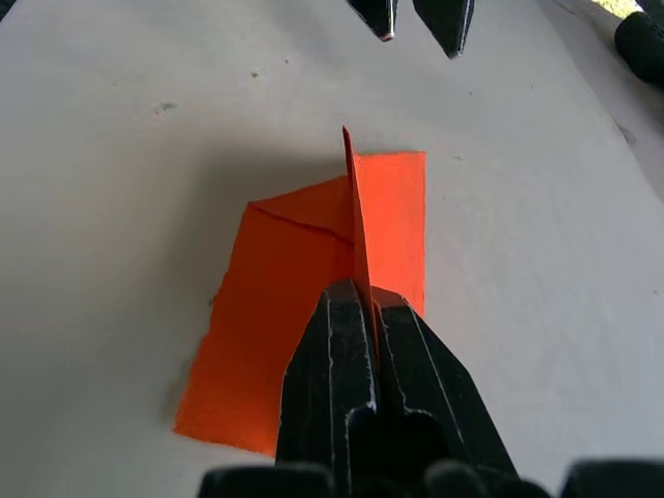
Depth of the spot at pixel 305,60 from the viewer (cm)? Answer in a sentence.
I'd estimate 19.8 cm.
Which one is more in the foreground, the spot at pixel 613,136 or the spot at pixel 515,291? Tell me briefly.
The spot at pixel 515,291, by the look of it.
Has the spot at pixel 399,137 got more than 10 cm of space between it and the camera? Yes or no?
Yes
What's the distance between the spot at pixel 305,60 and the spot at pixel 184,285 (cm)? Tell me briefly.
Estimated: 13.3 cm.
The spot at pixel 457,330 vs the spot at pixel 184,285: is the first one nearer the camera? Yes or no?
No
